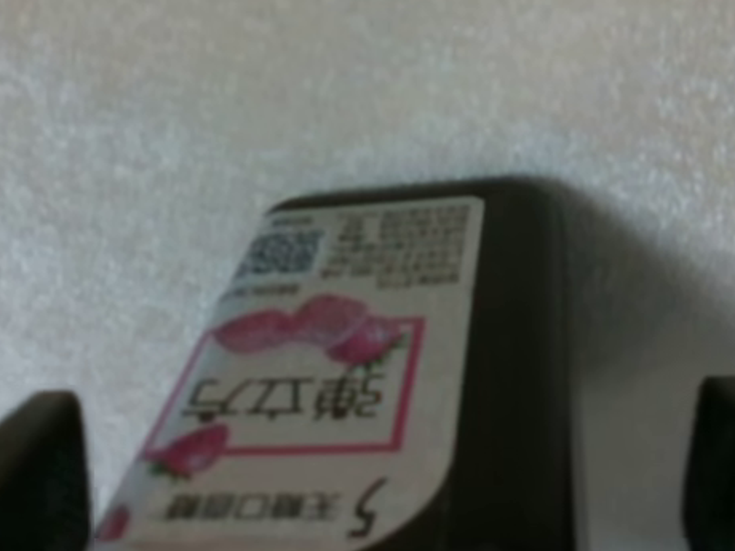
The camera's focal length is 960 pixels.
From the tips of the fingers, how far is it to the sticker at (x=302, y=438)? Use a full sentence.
The sticker at (x=302, y=438) lies roughly 35 millimetres from the fingertips.

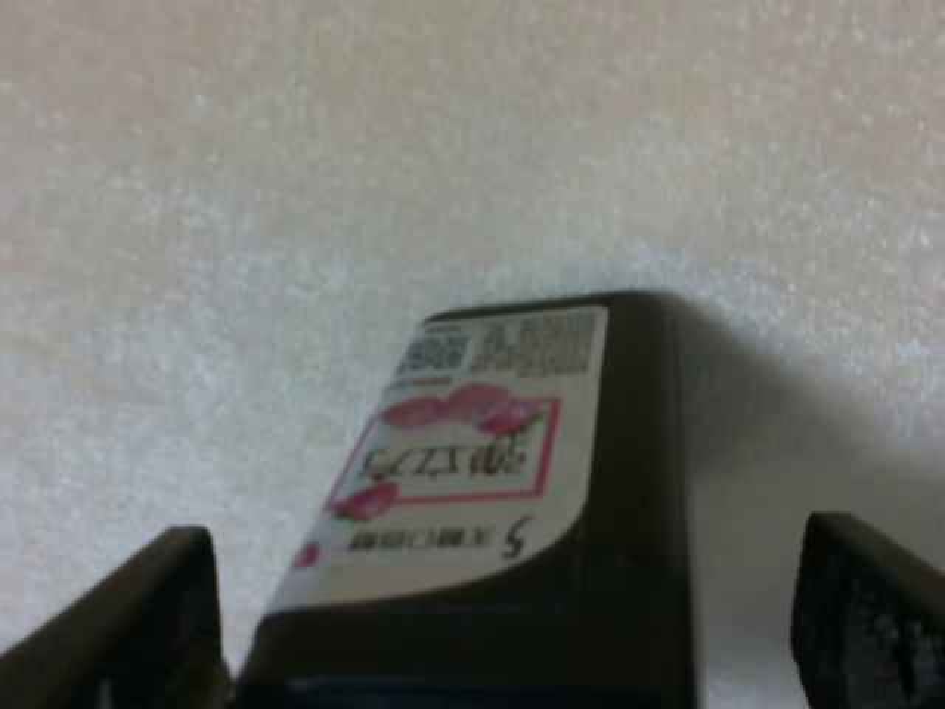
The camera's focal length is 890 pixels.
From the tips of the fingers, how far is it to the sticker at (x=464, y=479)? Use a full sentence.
The sticker at (x=464, y=479) lies roughly 29 millimetres from the fingertips.

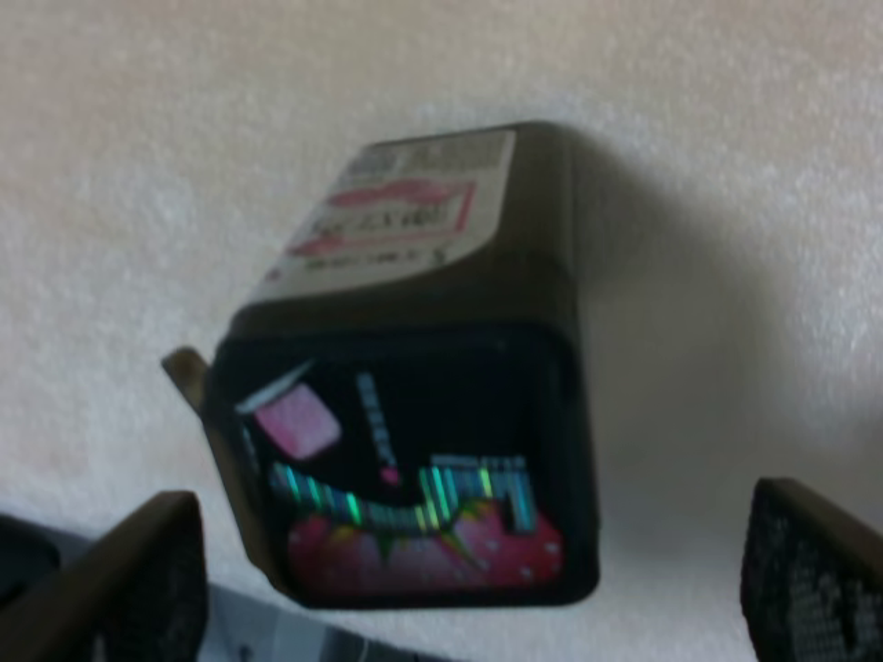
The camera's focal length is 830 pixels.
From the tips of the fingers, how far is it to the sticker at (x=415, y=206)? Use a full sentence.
The sticker at (x=415, y=206) lies roughly 50 millimetres from the fingertips.

